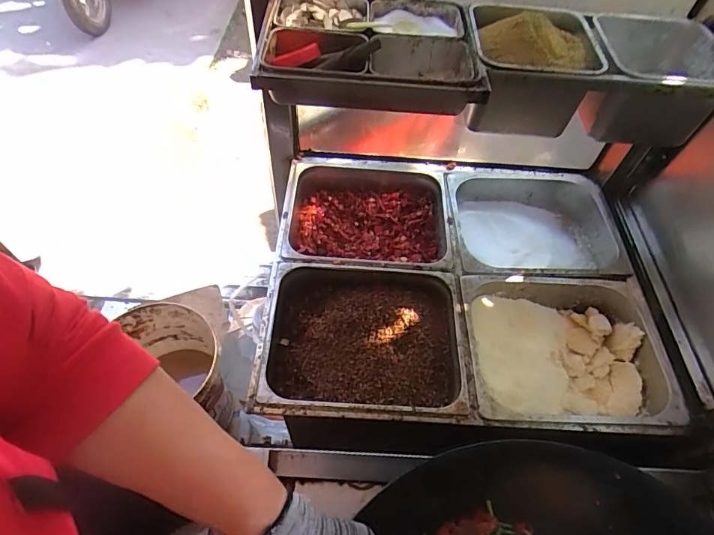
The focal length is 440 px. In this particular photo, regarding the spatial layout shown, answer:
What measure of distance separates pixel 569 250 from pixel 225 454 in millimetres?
813

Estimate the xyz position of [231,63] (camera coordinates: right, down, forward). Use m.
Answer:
(-0.660, -1.074, 2.289)

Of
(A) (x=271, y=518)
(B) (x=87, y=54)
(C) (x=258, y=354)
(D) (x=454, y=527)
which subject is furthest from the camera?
(B) (x=87, y=54)

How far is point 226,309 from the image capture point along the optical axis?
1377mm

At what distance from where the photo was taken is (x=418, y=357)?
2.295 ft

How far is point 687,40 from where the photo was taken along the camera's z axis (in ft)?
2.309

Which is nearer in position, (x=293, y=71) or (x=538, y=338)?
(x=293, y=71)

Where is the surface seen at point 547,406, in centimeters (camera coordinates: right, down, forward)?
(30.4, 22.2, 69.6)

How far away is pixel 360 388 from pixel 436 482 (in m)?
0.220

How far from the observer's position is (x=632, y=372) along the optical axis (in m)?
0.736

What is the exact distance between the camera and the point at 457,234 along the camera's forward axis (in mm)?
823

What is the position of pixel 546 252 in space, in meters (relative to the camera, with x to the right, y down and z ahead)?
(0.383, -0.030, 0.880)

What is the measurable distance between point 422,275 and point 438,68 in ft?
1.077

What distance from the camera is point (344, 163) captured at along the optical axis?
2.959 ft

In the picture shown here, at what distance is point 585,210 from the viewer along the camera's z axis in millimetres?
928

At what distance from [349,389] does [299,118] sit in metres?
0.530

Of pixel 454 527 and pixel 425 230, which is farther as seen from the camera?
pixel 425 230

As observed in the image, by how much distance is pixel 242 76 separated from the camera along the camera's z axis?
2.239m

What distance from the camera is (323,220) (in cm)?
89.6

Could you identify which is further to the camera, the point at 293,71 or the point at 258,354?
the point at 258,354

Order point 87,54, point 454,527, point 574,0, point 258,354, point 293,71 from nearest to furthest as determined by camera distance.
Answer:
point 454,527, point 293,71, point 258,354, point 574,0, point 87,54

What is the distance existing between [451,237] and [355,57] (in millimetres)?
388

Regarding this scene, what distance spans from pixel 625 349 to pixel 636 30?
1.719 ft
